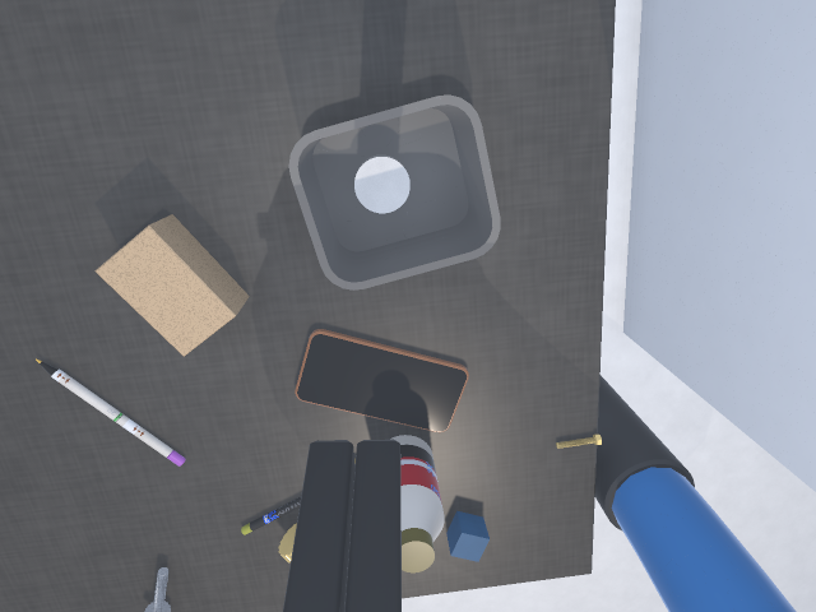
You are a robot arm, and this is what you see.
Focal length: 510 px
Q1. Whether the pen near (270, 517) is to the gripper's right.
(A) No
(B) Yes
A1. (A)

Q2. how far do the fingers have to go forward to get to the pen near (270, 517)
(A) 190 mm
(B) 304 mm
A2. (A)

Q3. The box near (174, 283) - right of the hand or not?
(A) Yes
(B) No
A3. (B)

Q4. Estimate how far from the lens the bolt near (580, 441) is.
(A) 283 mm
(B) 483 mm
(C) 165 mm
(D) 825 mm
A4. (B)

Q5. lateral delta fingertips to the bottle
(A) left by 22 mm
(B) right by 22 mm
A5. (B)

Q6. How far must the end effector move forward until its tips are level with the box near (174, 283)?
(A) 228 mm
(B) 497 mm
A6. (A)

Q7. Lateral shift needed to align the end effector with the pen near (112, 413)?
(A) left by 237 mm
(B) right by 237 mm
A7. (A)

